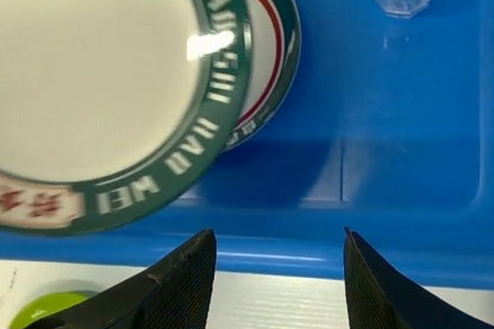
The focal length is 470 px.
What left-right shift would put the TCP in line with the blue plastic bin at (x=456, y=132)? Roughly is fine. -> 13 centimetres right
Side offset from my fingertips to the teal-rimmed plate at (x=77, y=31)? Roughly is fine. -> 11 centimetres left
How far ahead, along the approach direction, is the teal-rimmed plate at (x=77, y=31) from the gripper fingers? Roughly is fine. -> Roughly 14 centimetres
how far in front of the tool tip is the blue plastic bin, along the approach
Roughly is fine. -> Roughly 19 centimetres
